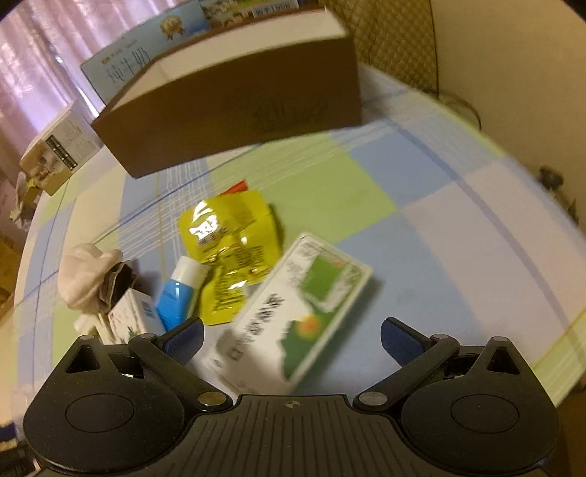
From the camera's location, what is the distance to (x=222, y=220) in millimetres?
216

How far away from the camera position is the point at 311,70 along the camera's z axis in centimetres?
22.9

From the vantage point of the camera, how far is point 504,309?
0.501 ft

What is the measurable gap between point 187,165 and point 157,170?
0.175 feet

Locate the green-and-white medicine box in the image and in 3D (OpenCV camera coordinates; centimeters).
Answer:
(293, 315), at (0.0, 3.6, 16.2)

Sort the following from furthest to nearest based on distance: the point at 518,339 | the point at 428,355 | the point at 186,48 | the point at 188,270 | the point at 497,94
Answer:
the point at 497,94, the point at 186,48, the point at 188,270, the point at 518,339, the point at 428,355

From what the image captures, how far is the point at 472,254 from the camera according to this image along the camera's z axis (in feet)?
0.601

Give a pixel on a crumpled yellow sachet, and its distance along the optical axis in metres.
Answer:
[229, 235], 0.215 metres

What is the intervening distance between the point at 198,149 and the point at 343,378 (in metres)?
0.306

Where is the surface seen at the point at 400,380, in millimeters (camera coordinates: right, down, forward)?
(29, 33, 64)

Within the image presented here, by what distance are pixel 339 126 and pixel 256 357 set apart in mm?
261

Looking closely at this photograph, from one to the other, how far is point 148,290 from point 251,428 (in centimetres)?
24.3

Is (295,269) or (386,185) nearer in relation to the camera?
(295,269)

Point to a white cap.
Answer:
(190, 270)

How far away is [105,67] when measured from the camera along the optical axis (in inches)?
13.74

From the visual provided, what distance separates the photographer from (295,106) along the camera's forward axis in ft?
0.882

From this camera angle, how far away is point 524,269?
16.1 cm

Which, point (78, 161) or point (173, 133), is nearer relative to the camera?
point (173, 133)

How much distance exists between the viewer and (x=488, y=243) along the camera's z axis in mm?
184

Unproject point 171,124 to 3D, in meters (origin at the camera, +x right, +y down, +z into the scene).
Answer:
(-0.144, -0.156, 0.279)
